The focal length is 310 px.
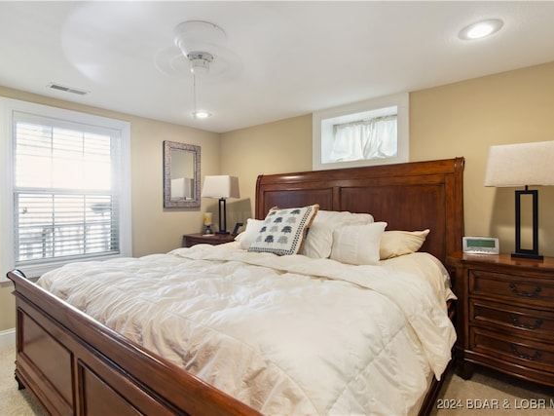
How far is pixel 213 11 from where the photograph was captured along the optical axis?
1.66 m

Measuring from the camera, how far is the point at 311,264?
1928 mm

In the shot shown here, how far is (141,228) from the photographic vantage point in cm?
360

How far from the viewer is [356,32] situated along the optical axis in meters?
1.91

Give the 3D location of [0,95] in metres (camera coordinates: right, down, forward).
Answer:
(-2.40, -0.97, 2.59)

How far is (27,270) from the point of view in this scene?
2768 millimetres

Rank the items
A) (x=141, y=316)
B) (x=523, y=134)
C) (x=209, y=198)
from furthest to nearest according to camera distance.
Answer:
(x=209, y=198) → (x=523, y=134) → (x=141, y=316)

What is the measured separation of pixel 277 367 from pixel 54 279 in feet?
5.49

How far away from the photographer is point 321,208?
335cm

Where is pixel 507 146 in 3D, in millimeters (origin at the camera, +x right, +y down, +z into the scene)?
(1575, -419, 2185)

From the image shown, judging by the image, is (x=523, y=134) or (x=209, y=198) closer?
(x=523, y=134)

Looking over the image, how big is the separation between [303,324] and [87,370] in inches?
36.5

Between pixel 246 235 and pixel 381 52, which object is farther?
pixel 246 235

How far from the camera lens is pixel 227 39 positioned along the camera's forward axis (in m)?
1.94

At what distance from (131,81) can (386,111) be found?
2.38m

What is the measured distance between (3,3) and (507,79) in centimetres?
336

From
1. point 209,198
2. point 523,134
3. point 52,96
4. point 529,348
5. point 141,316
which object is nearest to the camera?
point 141,316

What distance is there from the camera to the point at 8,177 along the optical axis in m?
2.64

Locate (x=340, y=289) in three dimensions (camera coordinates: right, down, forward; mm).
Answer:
(292, 380, 1451)

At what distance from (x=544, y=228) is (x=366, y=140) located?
1644 mm

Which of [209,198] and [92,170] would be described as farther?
[209,198]

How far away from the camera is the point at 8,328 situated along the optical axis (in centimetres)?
267

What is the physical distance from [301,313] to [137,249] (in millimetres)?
2983
